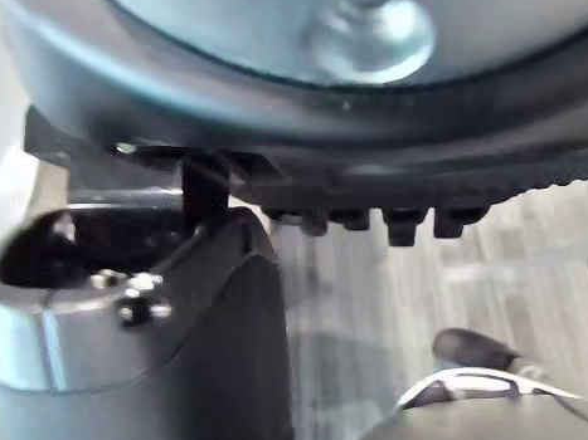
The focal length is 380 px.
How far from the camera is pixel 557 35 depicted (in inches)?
1.82

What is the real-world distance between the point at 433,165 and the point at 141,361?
5.1 centimetres

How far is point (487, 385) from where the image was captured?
0.685ft

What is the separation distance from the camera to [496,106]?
0.052 metres

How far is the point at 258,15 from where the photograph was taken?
0.154 feet

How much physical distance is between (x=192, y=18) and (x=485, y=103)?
0.039m

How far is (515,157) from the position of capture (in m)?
0.060

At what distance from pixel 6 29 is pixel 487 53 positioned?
0.061 meters

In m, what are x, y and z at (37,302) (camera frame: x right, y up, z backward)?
(-0.030, -0.010, -0.048)

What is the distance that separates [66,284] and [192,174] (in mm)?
26

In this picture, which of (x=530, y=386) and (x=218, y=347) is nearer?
(x=218, y=347)

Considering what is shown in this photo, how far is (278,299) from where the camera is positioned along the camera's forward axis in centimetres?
7.1

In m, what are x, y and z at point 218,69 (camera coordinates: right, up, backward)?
(-0.009, 0.019, -0.052)

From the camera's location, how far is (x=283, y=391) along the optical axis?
6.9 centimetres

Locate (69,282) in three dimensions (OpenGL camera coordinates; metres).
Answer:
(-0.034, -0.010, -0.063)

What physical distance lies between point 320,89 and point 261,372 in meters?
0.045

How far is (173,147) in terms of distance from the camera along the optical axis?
0.060 metres

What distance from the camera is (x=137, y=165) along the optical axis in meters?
0.061

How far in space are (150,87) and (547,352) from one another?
1.983ft

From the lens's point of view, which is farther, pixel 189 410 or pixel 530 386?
pixel 530 386
